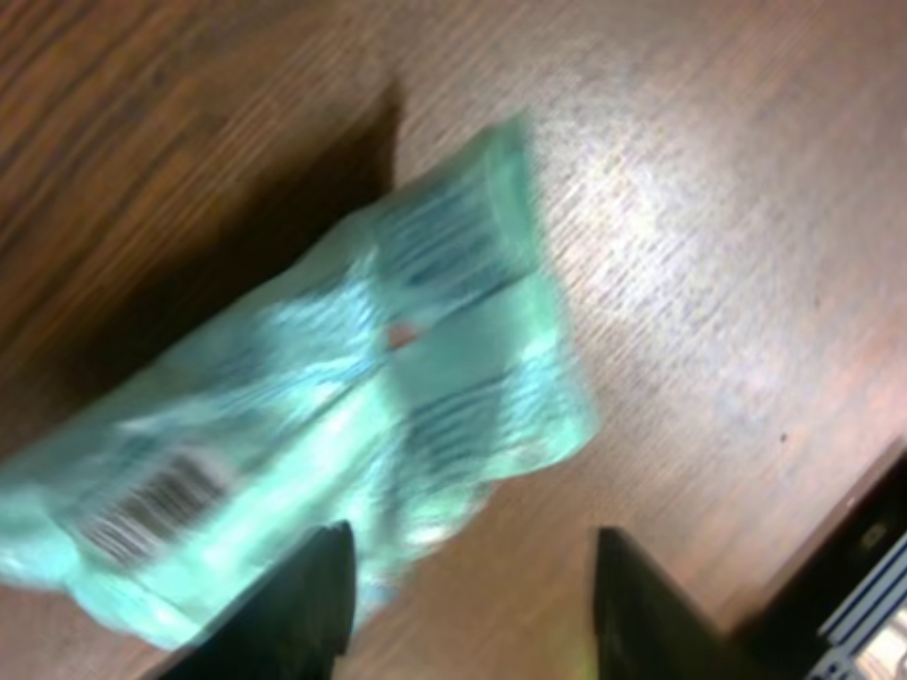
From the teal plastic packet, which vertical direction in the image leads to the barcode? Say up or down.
down
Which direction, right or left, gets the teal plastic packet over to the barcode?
left
